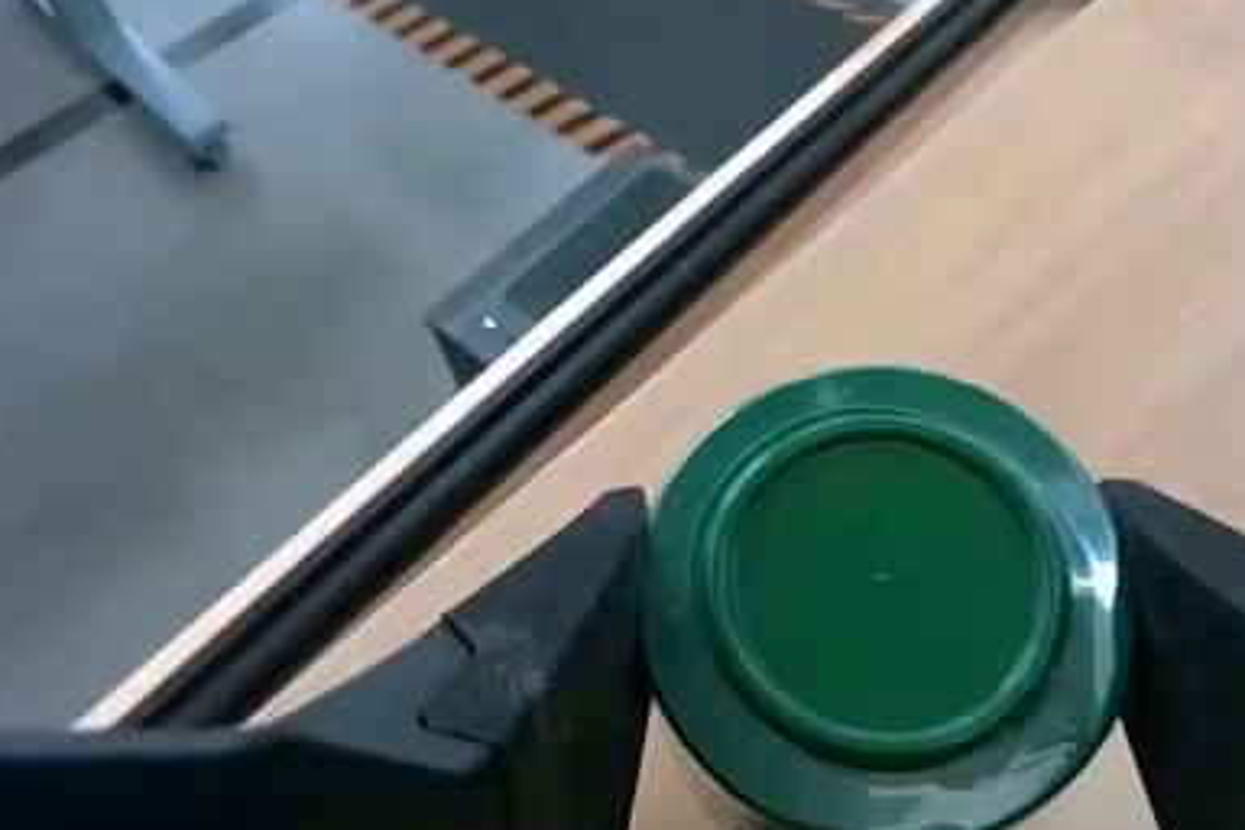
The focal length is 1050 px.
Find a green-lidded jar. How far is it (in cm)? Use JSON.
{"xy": [883, 594], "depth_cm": 9.2}
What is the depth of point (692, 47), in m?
1.766
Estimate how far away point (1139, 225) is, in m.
0.270
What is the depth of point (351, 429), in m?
1.342
